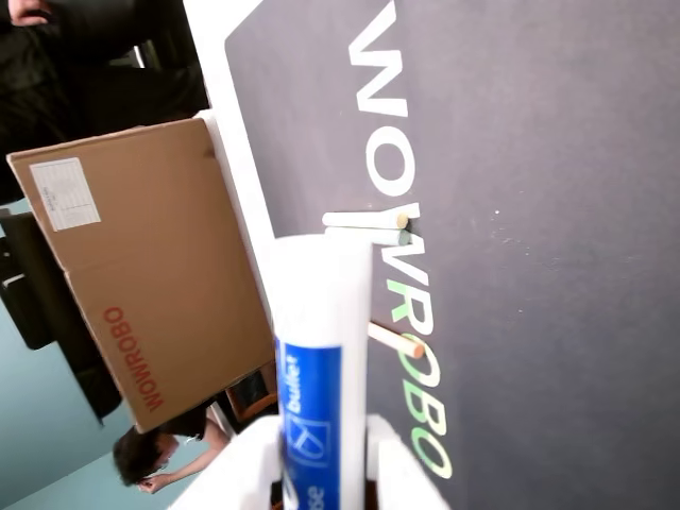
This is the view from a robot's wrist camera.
depth of the spot at pixel (x=437, y=453) ... 275 mm
farther target (the spot at pixel (x=533, y=181), the spot at pixel (x=108, y=237)) ... the spot at pixel (x=108, y=237)
nearest pick (the spot at pixel (x=565, y=46), the spot at pixel (x=554, y=345)) ... the spot at pixel (x=565, y=46)
the spot at pixel (x=264, y=17) camera distance ... 264 mm
range to the spot at pixel (x=589, y=277) ... 141 mm
straight-line distance the spot at pixel (x=589, y=277) to the spot at pixel (x=533, y=181) ... 43 mm
